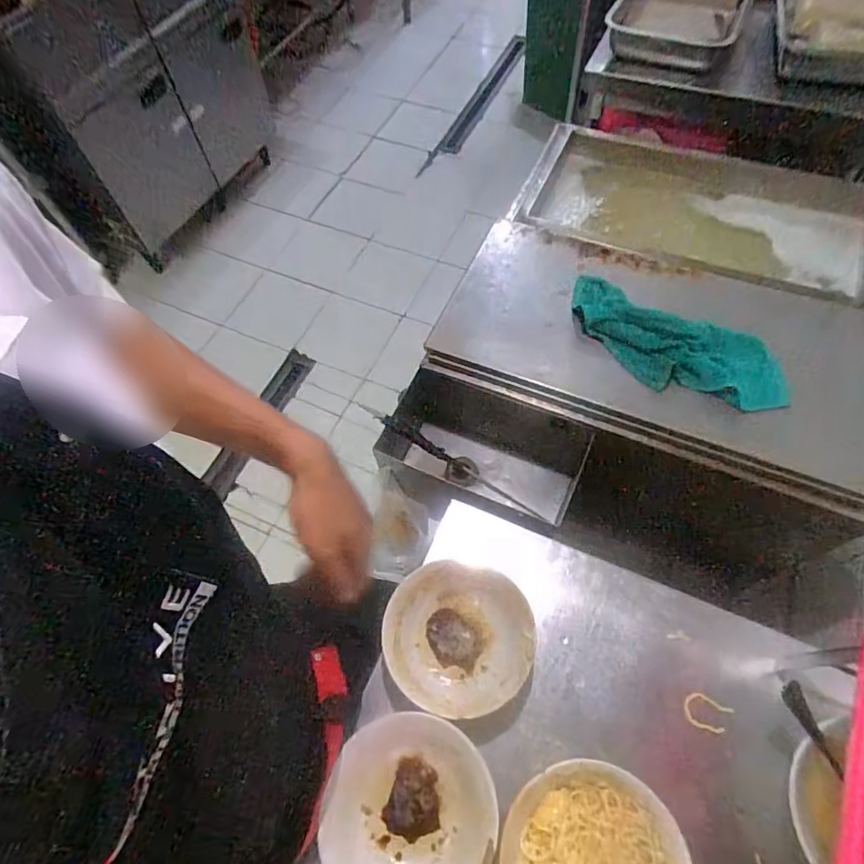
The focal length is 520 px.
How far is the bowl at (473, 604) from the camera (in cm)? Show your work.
Edges: (456, 560), (456, 721)
True span ≈ 17.0 cm
Span in pixels = 721 - 560 = 161 px
Depth = focal length × true span / span in pixels = 520 × 17.0 / 161 = 54.9 cm
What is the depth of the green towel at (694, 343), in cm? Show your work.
Edges: (572, 314), (789, 396)
True span ≈ 31.9 cm
Span in pixels = √((789 - 572)² + (396 - 314)²) = 232 px
Depth = focal length × true span / span in pixels = 520 × 31.9 / 232 = 71.5 cm
